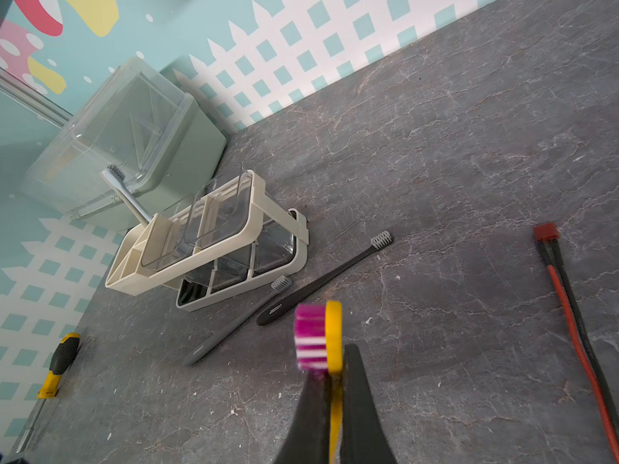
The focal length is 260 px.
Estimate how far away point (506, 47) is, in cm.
31.7
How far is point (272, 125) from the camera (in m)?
0.547
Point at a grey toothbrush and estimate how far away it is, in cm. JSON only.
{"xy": [283, 283], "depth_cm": 31.2}
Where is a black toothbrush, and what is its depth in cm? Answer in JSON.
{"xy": [381, 241], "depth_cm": 26.6}
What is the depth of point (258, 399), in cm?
27.0
